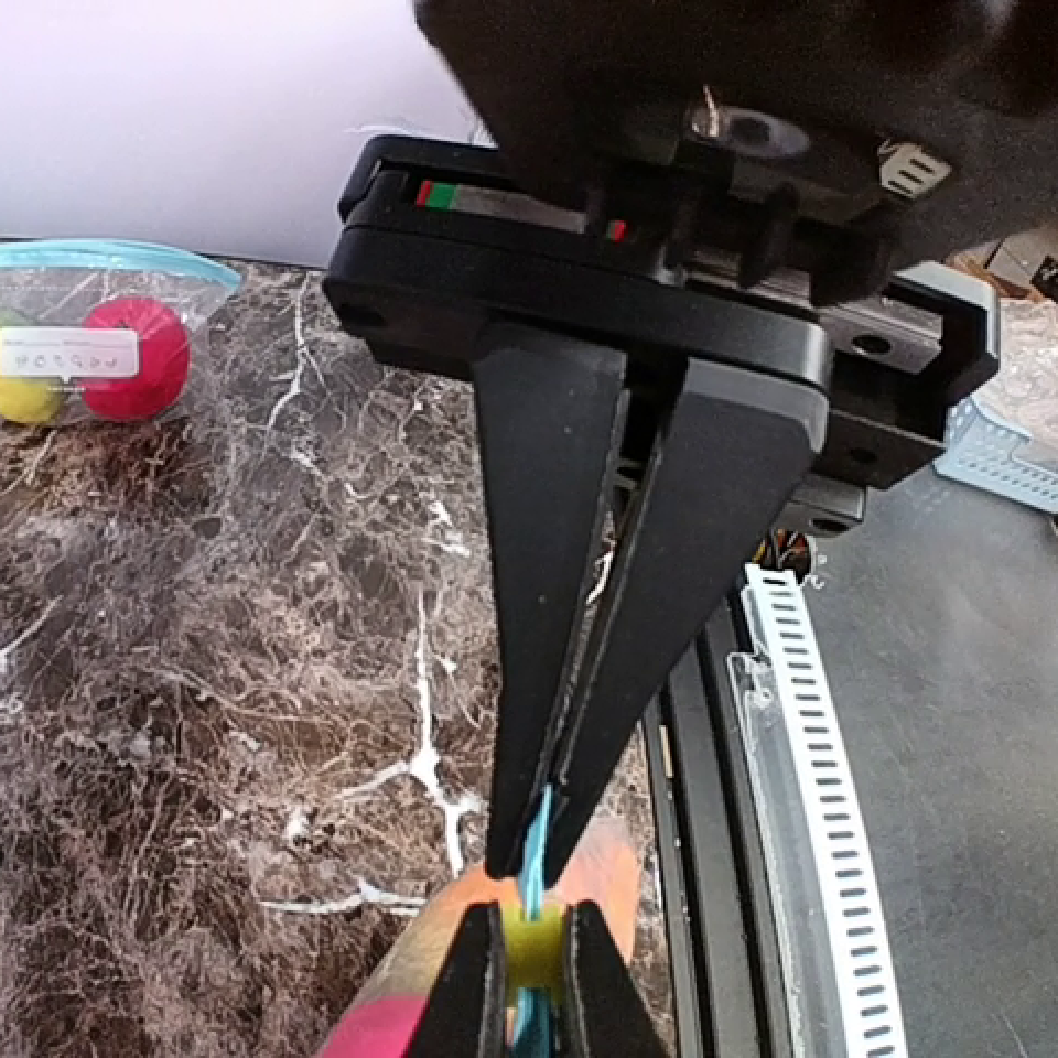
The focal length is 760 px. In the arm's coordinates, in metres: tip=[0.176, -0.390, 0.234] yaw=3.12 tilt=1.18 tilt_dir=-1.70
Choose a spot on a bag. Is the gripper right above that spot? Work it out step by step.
Bag: pixel (67, 329)
Where the gripper would land: (392, 1039)
Offset right in the image ≈ -0.226 m
Offset up in the image ≈ 0.306 m
Image right, in the arm's axes = (cos(yaw), sin(yaw)) = (cos(3.12), sin(3.12)) = (-1.000, 0.022)
Image up, in the arm's axes = (-sin(yaw), cos(yaw)) = (-0.022, -1.000)
Move = offset right · image right + offset up · image up = -0.226 · (-1.000, 0.022) + 0.306 · (-0.022, -1.000) = (0.219, -0.311) m
New position = tip + move = (0.176, -0.390) + (0.219, -0.311) = (0.395, -0.701) m
Distance to move = √(0.219² + (-0.311)²) = 0.380 m
Lined up (within 0.02 m)? 0.380 ≥ 0.02, so no
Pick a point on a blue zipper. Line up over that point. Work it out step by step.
Blue zipper: pixel (106, 254)
Where the gripper would land: (392, 1039)
Offset right in the image ≈ -0.207 m
Offset up in the image ≈ 0.328 m
Image right, in the arm's axes = (cos(yaw), sin(yaw)) = (cos(3.12), sin(3.12)) = (-1.000, 0.022)
Image up, in the arm's axes = (-sin(yaw), cos(yaw)) = (-0.022, -1.000)
Move = offset right · image right + offset up · image up = -0.207 · (-1.000, 0.022) + 0.328 · (-0.022, -1.000) = (0.200, -0.333) m
New position = tip + move = (0.176, -0.390) + (0.200, -0.333) = (0.376, -0.723) m
Distance to move = √(0.200² + (-0.333)²) = 0.388 m
Lined up already (within 0.02 m)? 0.388 ≥ 0.02, so no
